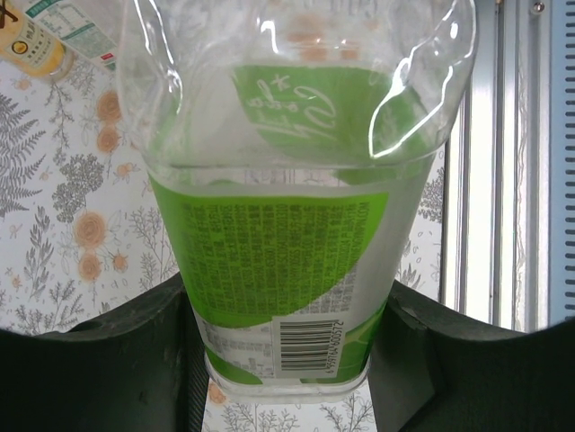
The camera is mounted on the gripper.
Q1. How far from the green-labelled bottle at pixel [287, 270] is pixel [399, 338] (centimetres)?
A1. ~3.6 cm

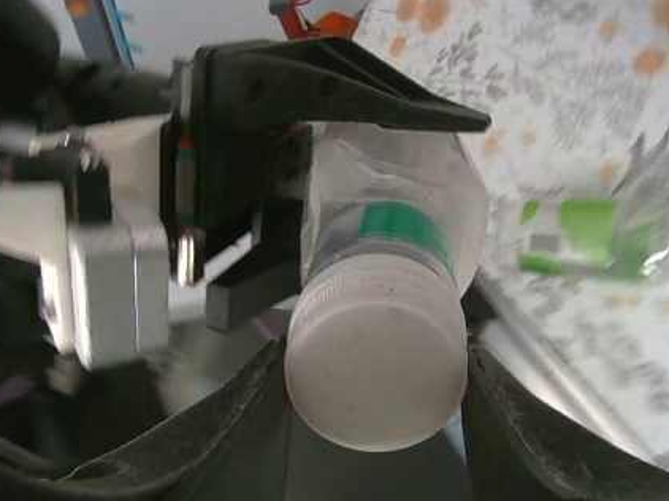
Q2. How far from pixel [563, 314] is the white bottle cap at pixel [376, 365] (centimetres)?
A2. ~38.7 cm

